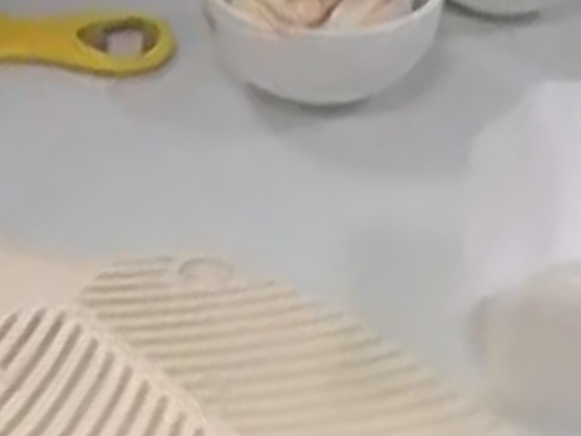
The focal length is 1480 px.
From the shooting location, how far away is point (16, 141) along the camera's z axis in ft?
2.266

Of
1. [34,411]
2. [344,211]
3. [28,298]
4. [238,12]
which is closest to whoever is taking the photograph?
[34,411]

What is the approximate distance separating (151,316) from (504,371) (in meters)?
0.123

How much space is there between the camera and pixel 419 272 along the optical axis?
1.667ft

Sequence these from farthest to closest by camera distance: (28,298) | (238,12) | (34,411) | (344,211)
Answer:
(344,211) > (238,12) > (28,298) > (34,411)

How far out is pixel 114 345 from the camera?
0.487 metres

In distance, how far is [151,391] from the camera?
18.62 inches

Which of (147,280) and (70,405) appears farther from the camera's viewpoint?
(147,280)

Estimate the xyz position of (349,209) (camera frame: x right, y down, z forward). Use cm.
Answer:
(2.7, -0.4, 66.2)

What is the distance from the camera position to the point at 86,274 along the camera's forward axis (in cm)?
51.4

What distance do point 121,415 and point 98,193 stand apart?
0.251m

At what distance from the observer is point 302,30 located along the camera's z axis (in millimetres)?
583

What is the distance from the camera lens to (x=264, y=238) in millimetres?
688

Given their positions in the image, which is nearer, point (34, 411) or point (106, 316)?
point (34, 411)

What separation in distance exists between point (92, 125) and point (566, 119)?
270 mm

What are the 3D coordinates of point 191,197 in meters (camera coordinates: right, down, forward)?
(-0.046, -0.010, 0.689)

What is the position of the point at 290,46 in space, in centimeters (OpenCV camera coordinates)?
(0.0, -6.8, 58.7)

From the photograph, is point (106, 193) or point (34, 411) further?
point (106, 193)

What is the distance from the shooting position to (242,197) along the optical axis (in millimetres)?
678

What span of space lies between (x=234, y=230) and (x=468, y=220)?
219 mm

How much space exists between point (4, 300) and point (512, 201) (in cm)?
17.4

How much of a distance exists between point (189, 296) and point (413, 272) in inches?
3.08

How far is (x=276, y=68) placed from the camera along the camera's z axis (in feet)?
2.007
